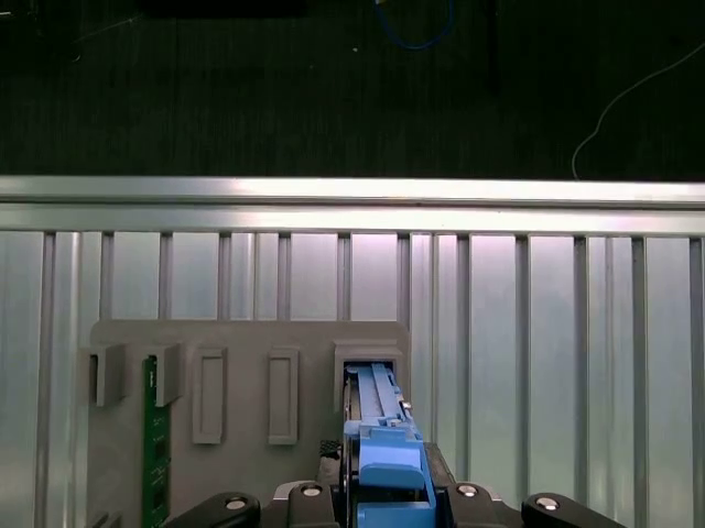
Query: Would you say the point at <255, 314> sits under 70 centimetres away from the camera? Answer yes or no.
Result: Yes.
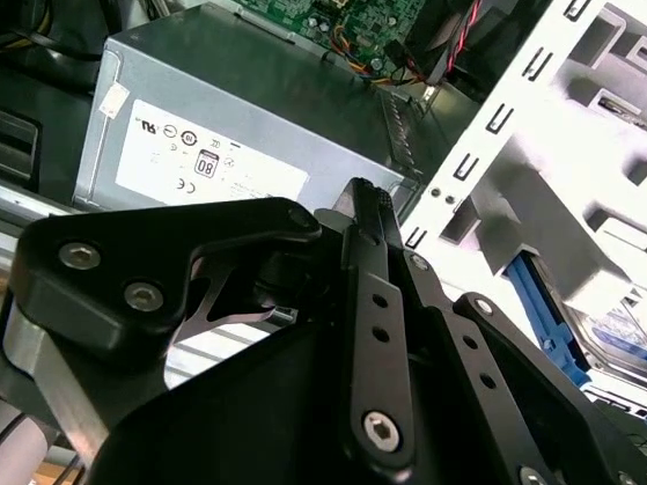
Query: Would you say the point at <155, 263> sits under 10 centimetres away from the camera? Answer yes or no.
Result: Yes.
